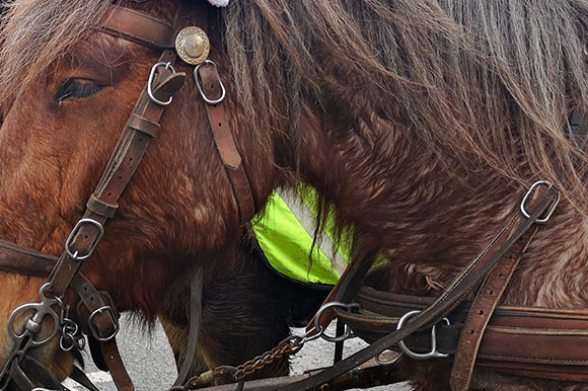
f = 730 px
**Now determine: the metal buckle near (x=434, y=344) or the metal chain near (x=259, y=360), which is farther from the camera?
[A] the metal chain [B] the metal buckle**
A

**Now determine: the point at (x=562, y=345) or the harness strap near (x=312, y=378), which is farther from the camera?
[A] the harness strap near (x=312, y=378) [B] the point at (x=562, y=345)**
A

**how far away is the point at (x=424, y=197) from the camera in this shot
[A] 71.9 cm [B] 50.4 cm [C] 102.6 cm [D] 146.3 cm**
C

